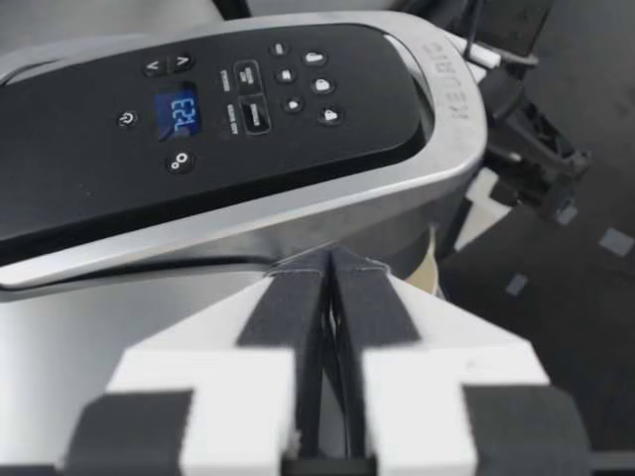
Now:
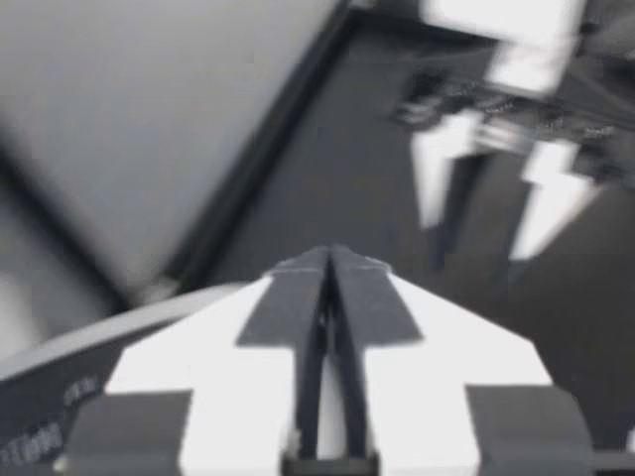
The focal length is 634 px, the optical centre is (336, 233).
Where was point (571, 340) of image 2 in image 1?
out of view
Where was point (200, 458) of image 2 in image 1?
on the gripper
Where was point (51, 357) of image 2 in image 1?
[266, 25]
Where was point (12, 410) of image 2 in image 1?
[231, 53]
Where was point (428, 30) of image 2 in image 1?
out of view
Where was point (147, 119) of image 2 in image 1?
out of view
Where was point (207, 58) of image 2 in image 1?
out of view
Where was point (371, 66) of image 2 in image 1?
out of view
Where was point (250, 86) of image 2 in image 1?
out of view
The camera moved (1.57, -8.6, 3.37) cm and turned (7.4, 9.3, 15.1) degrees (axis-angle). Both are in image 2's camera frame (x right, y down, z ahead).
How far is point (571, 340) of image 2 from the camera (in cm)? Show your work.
Match in image 1: out of view, so can't triangulate
Estimated depth ≈ 50.7 cm
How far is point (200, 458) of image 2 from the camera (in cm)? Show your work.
Match in image 1: it moves with the camera, so can't triangulate
Estimated depth ≈ 5.3 cm
